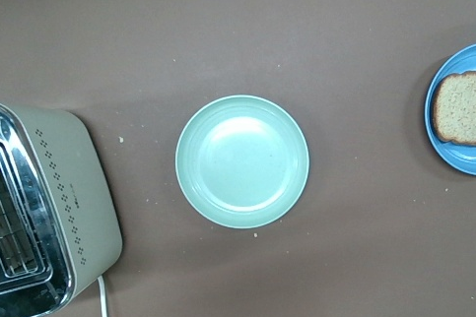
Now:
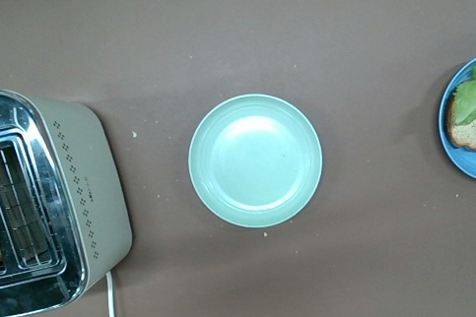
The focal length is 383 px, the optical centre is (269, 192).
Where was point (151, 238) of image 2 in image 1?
[141, 242]
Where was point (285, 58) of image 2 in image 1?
[268, 58]
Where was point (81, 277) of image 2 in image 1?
[68, 283]
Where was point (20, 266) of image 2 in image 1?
[6, 274]
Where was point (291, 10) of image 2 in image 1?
[273, 9]
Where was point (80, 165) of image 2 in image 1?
[64, 172]
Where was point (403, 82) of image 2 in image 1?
[388, 78]
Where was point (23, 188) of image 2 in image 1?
[8, 197]
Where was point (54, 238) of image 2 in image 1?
[40, 246]
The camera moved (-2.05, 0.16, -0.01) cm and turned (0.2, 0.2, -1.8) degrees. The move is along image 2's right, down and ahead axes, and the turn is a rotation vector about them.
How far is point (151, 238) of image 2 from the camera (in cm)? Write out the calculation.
Same point in image 1: (141, 242)
Lens distortion: small
Corrected for the turn = (141, 242) rotated by (-0.2, -0.2, 1.8) degrees = (138, 239)
Disparity in x = 138 - 151 = -13 px
Pixels from centre = 138 - 269 = -131 px
Depth = (focal length * move right - pixels from centre * move ahead) / disparity = (383 * (-2.05) - (-131) * (-0.01)) / (-13) = (-785.15 - 1.31) / (-13) = -786.46 / (-13) = 60.5 cm
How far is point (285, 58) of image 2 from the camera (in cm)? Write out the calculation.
Same point in image 1: (268, 58)
Lens distortion: small
Corrected for the turn = (268, 58) rotated by (-0.2, -0.2, 1.8) degrees = (271, 60)
Disparity in x = 271 - 285 = -14 px
Pixels from centre = 271 - 269 = 2 px
Depth = (focal length * move right - pixels from centre * move ahead) / disparity = (383 * (-2.05) - 2 * (-0.01)) / (-14) = (-785.15 - (-0.02)) / (-14) = -785.13 / (-14) = 56.1 cm
